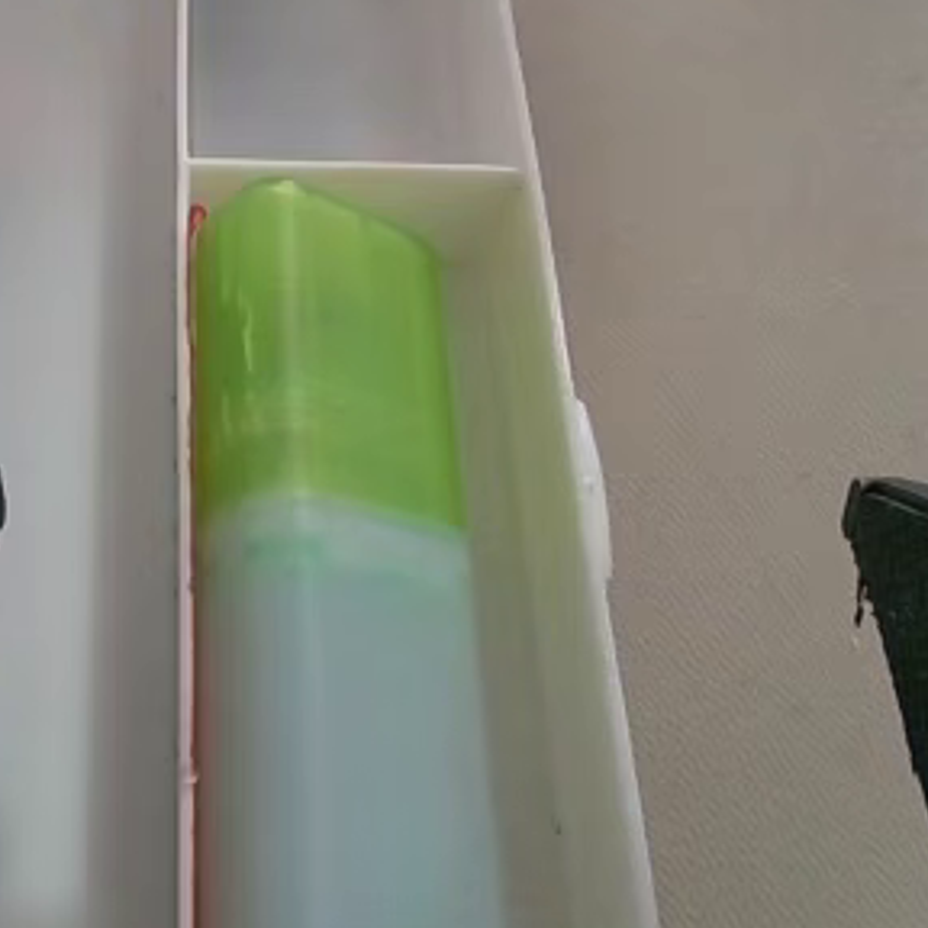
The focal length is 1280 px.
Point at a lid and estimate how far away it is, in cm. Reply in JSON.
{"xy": [320, 301], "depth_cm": 12.9}
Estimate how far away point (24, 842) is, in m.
0.12
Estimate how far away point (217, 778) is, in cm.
11.6
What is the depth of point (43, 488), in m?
0.14
